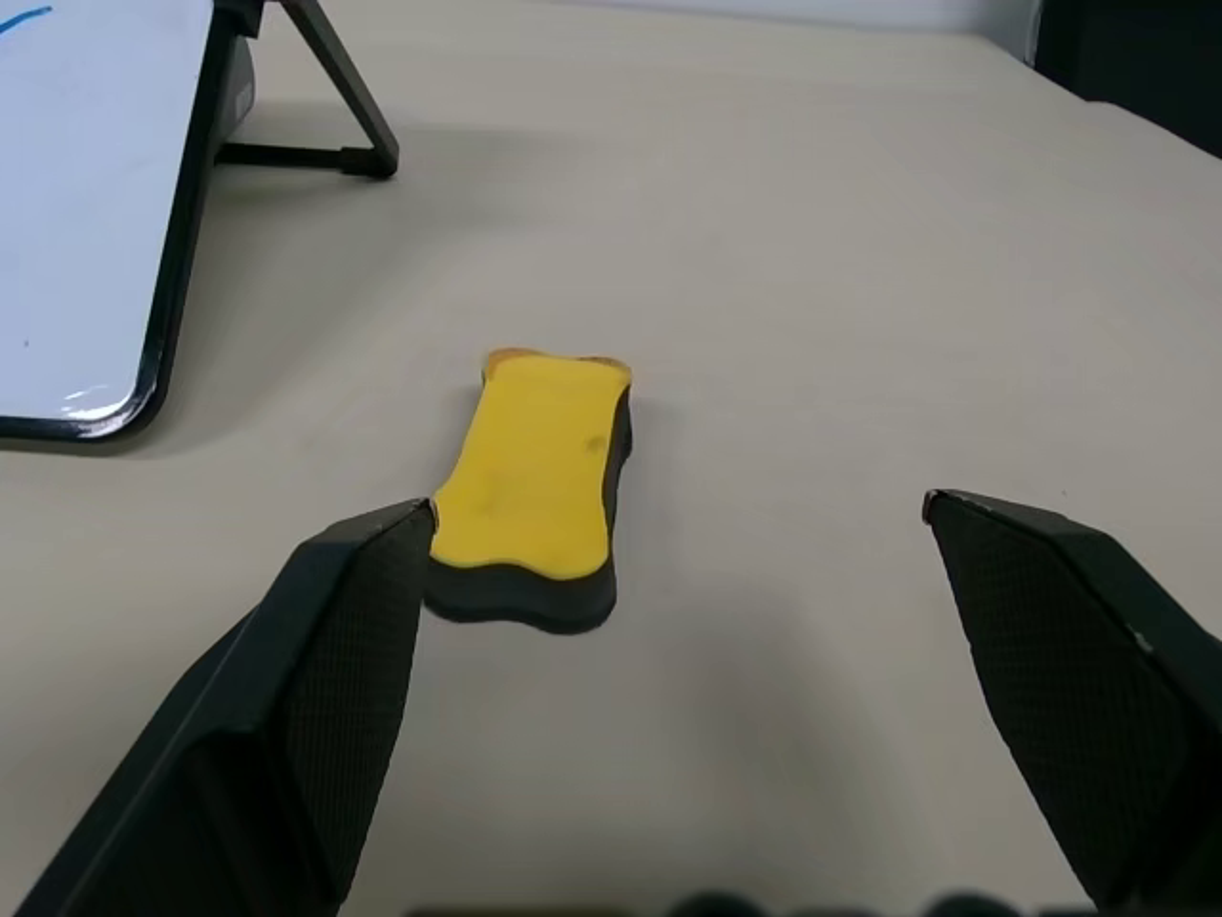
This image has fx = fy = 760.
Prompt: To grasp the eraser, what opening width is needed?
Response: Roughly 3.7 centimetres

